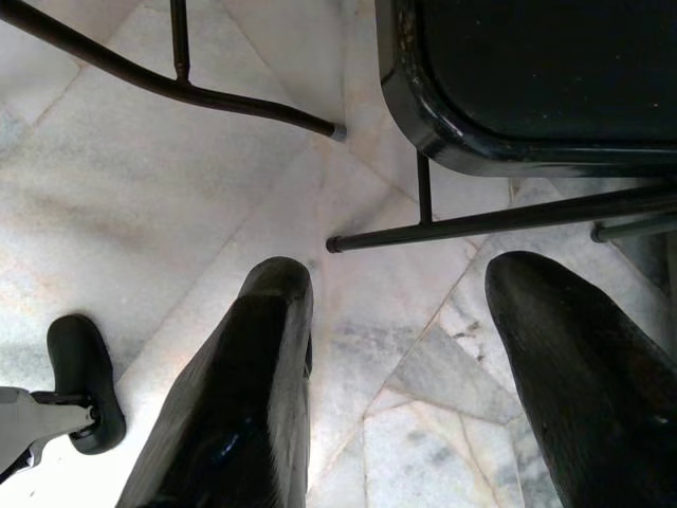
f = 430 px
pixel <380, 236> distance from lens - 54.6 centimetres
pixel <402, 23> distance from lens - 22.7 centimetres
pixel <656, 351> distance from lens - 6.4 centimetres
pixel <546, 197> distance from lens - 68.0 centimetres
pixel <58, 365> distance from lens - 56.6 centimetres
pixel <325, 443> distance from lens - 63.0 centimetres
